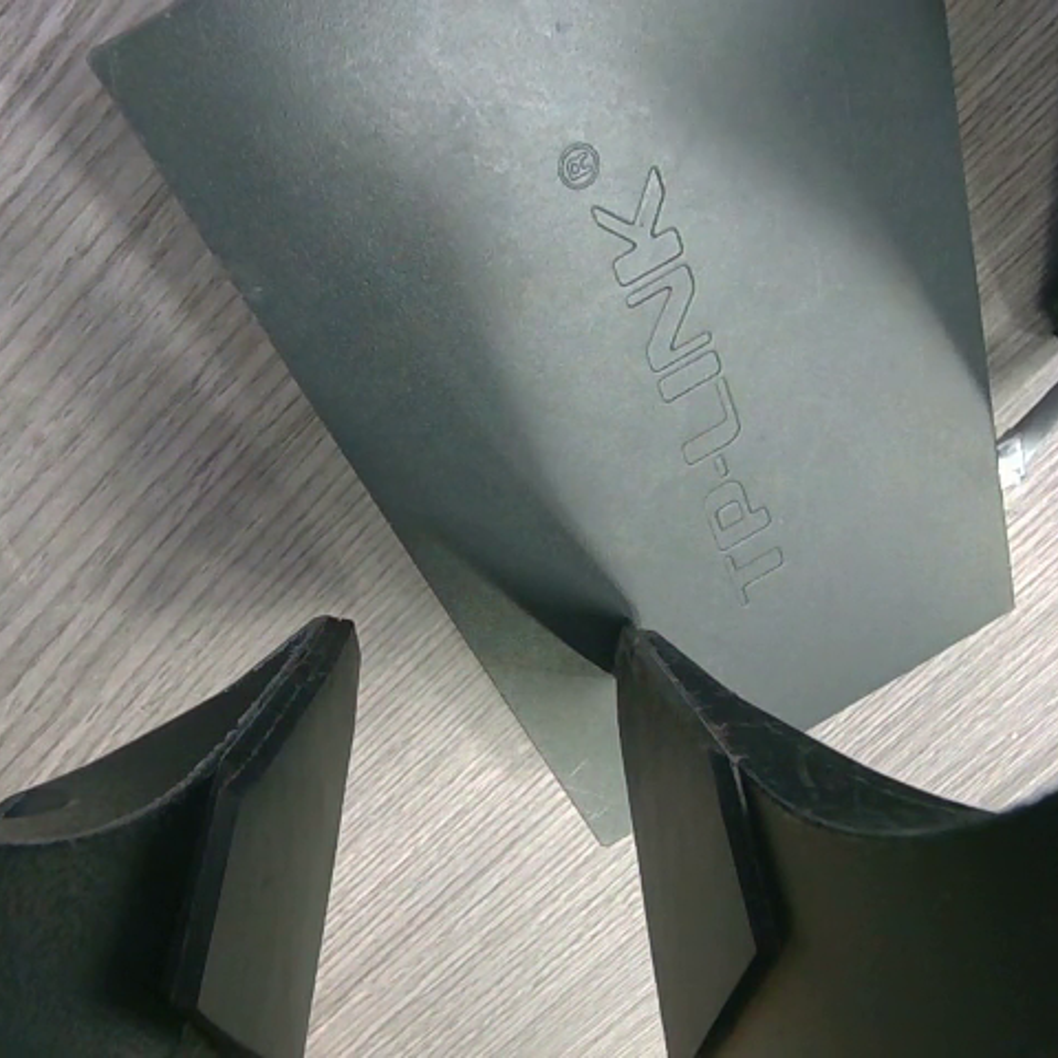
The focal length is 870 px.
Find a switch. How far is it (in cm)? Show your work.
Position in the image: (633, 331)
Edge pixels: (351, 460), (951, 69)
Span in the image = sqrt((951 - 351)^2 + (460 - 69)^2) = 716 px
Physical span ≈ 9.9 cm
Distance = focal length * physical span / span in the image = 870 * 9.9 / 716 = 12.0 cm
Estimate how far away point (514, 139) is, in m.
0.106
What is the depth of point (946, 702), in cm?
23.1
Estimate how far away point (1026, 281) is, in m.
0.170
